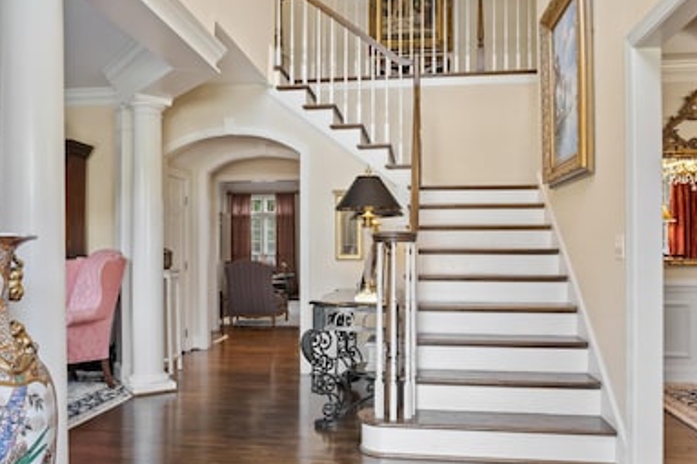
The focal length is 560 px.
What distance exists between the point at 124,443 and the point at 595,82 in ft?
11.9

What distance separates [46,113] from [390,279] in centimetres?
193

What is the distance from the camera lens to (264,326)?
8957 mm

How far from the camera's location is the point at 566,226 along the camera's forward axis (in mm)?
4174

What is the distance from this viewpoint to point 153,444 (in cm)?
331

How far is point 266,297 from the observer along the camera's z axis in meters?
8.56

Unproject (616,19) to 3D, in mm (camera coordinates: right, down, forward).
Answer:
(1469, -1164, 3092)

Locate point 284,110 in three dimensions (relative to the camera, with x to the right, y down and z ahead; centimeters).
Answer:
(-62, -118, 549)

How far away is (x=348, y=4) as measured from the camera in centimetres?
735

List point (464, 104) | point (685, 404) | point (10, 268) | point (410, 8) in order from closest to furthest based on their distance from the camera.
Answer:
point (10, 268) → point (685, 404) → point (464, 104) → point (410, 8)

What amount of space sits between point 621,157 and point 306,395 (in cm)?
291

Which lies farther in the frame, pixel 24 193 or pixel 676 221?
pixel 676 221

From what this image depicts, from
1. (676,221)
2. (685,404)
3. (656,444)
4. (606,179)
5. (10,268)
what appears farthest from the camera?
(676,221)

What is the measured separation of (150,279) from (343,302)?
74.9 inches

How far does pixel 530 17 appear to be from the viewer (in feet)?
21.4

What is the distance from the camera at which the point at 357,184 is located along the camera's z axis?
13.0ft

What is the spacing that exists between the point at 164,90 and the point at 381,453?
11.2 feet

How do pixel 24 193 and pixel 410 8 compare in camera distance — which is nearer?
pixel 24 193

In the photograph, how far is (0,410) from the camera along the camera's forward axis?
1246 mm

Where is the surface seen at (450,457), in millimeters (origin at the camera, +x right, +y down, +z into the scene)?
(565, 1254, 3046)

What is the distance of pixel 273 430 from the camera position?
3.57 metres

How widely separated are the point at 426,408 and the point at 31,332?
222cm

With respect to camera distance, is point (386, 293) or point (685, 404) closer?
point (386, 293)
